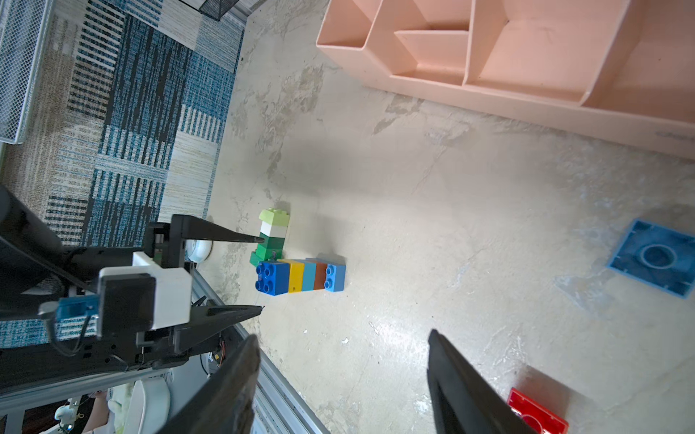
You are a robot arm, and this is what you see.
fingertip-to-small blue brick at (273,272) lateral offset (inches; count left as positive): 3.1
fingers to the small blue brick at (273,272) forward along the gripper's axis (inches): 6.0
